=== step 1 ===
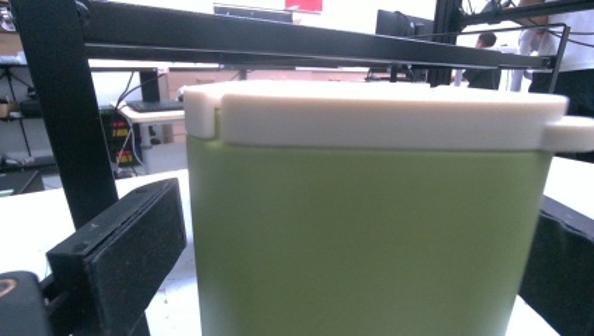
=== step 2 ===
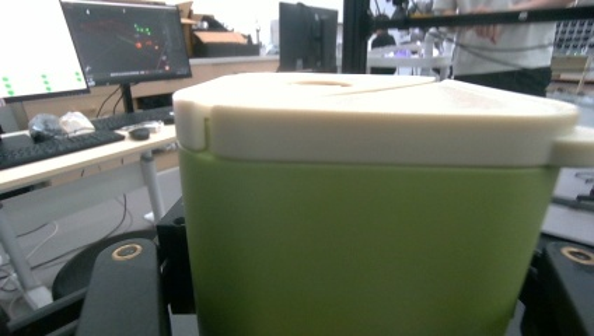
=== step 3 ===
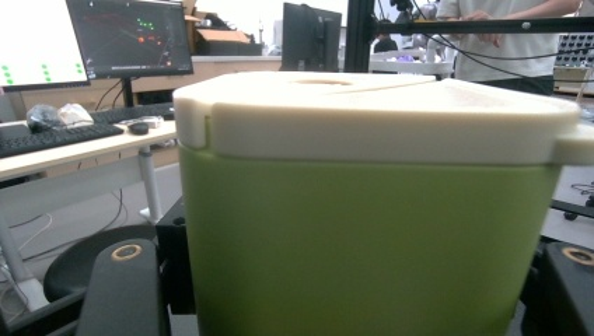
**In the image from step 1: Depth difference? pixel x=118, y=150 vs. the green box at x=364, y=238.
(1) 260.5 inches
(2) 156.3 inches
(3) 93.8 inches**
(3)

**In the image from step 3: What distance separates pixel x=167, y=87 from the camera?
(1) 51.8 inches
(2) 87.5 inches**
(2)

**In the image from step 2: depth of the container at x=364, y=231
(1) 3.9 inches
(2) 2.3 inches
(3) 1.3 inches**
(2)

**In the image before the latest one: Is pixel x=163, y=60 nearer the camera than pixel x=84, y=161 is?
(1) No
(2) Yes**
(1)

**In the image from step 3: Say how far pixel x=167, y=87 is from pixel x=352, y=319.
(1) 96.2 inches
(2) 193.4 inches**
(1)

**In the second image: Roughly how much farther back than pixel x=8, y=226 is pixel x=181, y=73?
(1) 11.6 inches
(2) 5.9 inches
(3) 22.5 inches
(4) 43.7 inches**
(1)

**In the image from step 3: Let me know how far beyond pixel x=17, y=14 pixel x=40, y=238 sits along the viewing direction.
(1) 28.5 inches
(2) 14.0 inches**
(1)

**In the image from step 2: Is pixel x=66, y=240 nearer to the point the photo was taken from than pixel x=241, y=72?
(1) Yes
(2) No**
(1)

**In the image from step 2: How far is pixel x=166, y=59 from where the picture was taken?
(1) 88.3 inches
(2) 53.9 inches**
(2)

